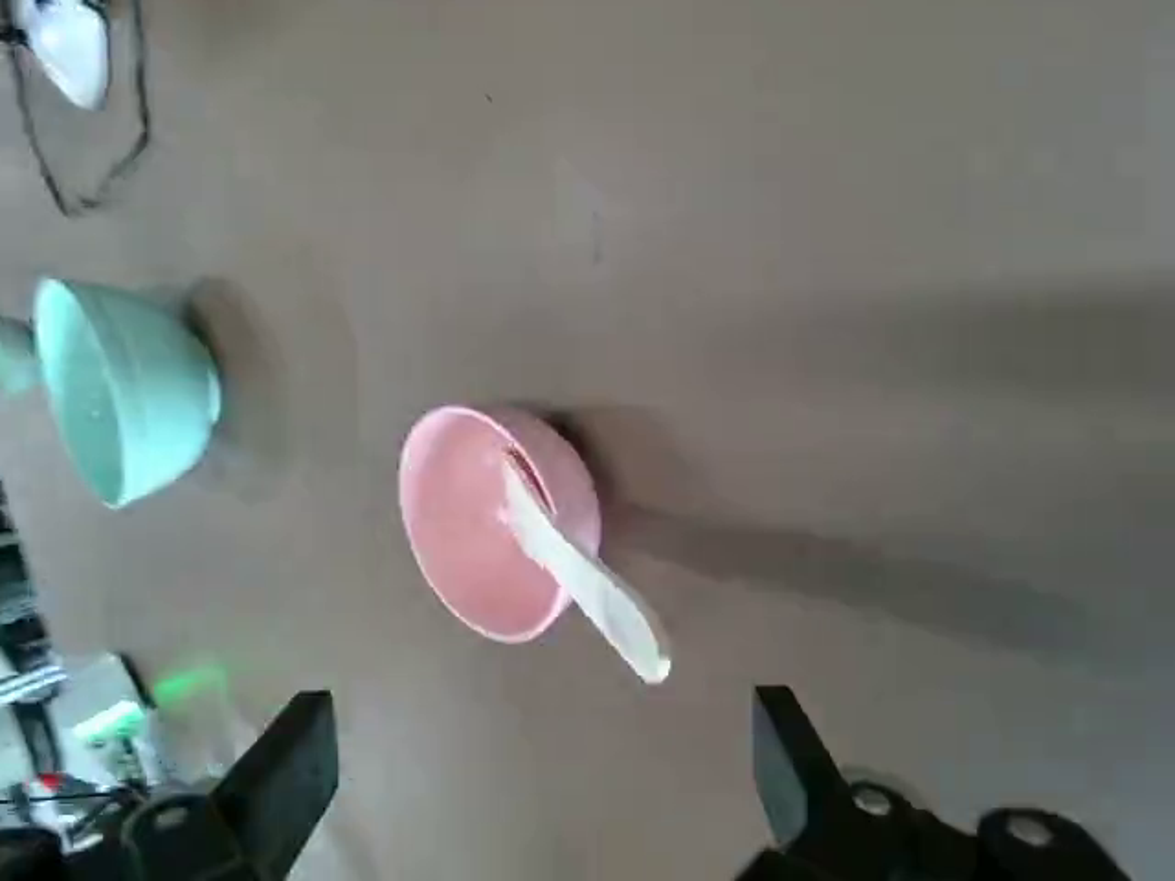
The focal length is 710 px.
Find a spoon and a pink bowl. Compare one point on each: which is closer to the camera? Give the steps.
Spoon: at (614, 606), depth ≈ 23.7 cm
Pink bowl: at (470, 558), depth ≈ 39.0 cm
Compare the depths: 23.7 < 39.0
Answer: spoon
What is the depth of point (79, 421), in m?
0.670
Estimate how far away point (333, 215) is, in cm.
46.4
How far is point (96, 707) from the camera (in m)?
1.058
